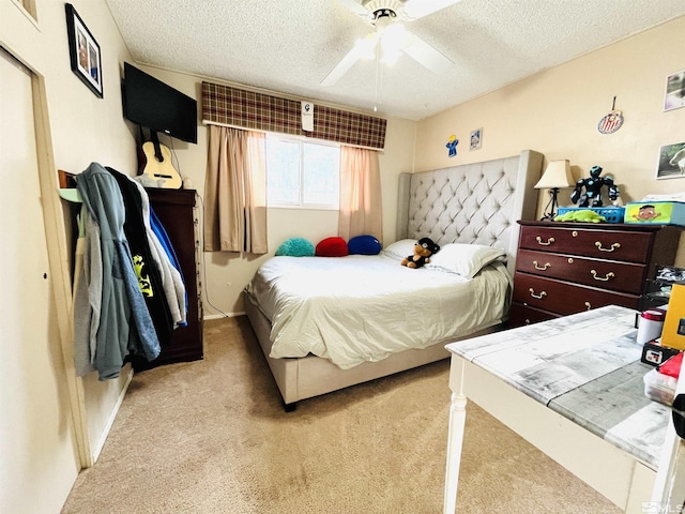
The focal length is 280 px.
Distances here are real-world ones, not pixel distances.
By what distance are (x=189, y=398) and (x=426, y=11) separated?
2.51m

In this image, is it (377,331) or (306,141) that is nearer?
(377,331)

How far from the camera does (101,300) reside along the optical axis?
1.17 meters

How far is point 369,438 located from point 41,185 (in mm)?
1794

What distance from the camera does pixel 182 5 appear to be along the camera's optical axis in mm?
1750

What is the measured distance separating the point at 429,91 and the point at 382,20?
1547 mm

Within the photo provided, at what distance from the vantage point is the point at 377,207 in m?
3.61

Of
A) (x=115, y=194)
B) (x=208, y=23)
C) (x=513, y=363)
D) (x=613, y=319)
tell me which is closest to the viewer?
(x=513, y=363)

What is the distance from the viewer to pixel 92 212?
1.19 metres

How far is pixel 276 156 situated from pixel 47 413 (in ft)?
8.91

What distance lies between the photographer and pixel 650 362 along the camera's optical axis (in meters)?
0.67

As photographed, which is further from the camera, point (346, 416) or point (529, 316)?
point (529, 316)

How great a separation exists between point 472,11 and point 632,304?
194cm

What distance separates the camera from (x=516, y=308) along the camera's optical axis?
2.15 m

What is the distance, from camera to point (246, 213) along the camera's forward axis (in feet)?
9.73

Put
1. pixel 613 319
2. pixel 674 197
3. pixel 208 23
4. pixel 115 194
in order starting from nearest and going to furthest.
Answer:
pixel 613 319 < pixel 115 194 < pixel 674 197 < pixel 208 23

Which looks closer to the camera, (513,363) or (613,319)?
(513,363)

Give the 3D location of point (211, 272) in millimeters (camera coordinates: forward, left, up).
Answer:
(2979, 1400, -166)

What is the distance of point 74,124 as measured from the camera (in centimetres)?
130

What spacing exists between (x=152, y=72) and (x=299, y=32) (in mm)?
1550

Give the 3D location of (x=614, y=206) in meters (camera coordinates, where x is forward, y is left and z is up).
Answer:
(1.80, -1.76, 0.33)

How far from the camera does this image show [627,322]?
3.12 ft

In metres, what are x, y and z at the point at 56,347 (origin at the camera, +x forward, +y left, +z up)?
(1.09, 1.12, -0.35)
